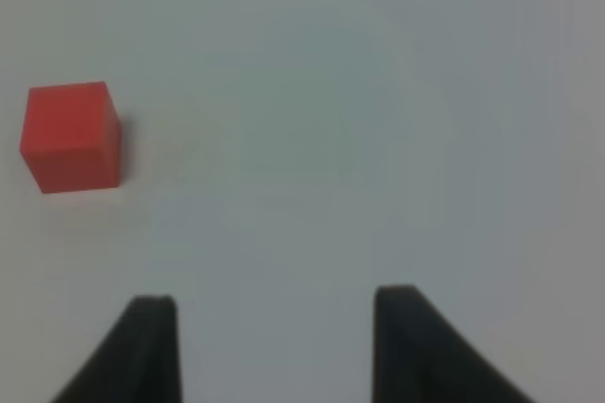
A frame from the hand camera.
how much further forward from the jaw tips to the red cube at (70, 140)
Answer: ~24.7 cm
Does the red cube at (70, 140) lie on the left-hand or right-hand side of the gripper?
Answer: left
